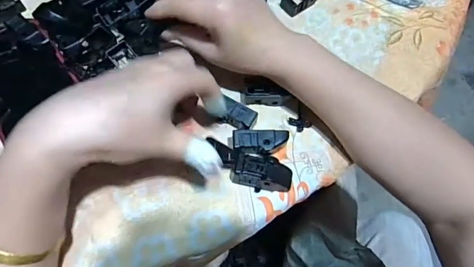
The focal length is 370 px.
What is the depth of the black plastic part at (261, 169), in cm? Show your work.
Endpoints: (230, 169), (292, 176)
Physical size ≈ 5.3 cm
Apparent size = √((292 - 230)² + (176 - 169)²) = 62 px
Depth = focal length × physical size / apparent size = 370 × 5.3 / 62 = 31.6 cm
